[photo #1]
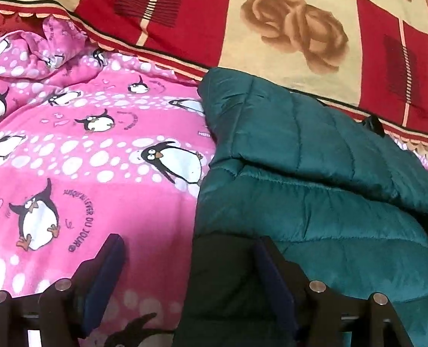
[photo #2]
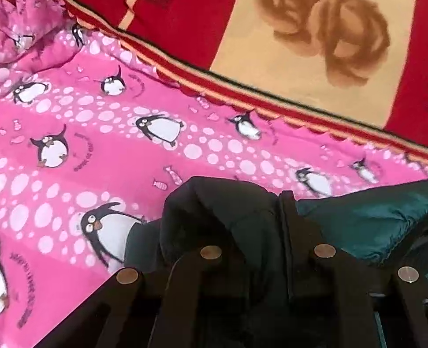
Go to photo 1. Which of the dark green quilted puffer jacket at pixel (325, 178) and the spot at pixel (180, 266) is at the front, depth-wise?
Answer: the spot at pixel (180, 266)
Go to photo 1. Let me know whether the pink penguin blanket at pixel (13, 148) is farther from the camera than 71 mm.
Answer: yes
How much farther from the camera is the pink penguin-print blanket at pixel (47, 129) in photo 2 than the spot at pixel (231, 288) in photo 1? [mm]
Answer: 152 mm
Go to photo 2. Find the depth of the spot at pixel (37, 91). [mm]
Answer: 280 mm
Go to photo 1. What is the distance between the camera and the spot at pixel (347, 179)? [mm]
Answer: 150 mm
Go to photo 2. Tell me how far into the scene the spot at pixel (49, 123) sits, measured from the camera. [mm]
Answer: 252 mm
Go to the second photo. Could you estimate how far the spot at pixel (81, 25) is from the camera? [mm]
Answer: 318 mm
